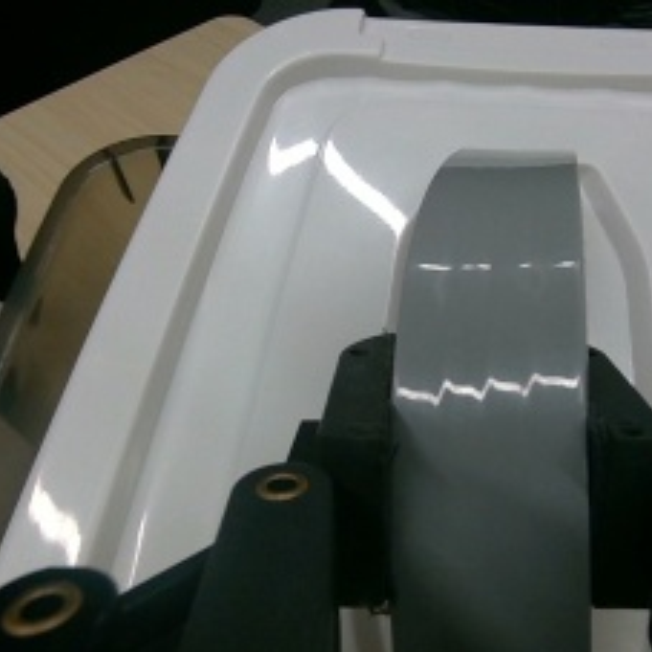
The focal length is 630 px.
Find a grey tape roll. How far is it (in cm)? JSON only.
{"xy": [492, 601], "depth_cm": 7.7}
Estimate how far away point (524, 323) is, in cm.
8.6
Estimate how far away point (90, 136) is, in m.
0.470
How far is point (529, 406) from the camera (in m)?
0.080
